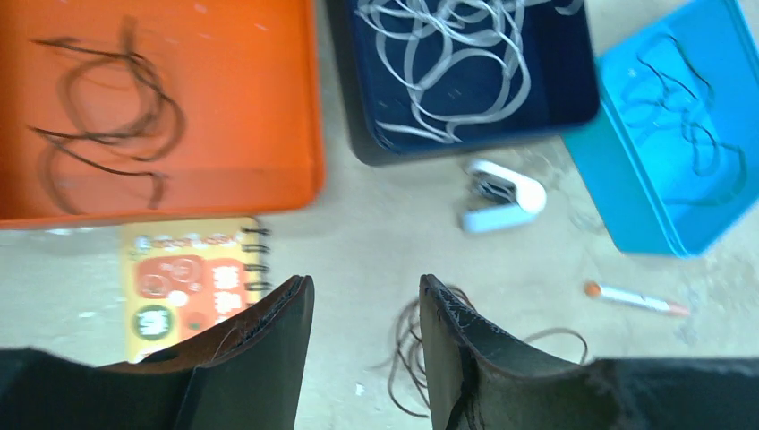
Question: Between saying the white marker at (599, 291) is on the photo's right and saying it is on the photo's left, which is the mistake, the first or the second?
Answer: The second.

Question: Which side of the small orange notebook at (193, 268) is its far side from the gripper, left or right, as the camera sees it?
Answer: Left.

Question: Coming at the white marker at (599, 291) from the same side as the small orange notebook at (193, 268): is that the right or left in the camera image?
Answer: Left.

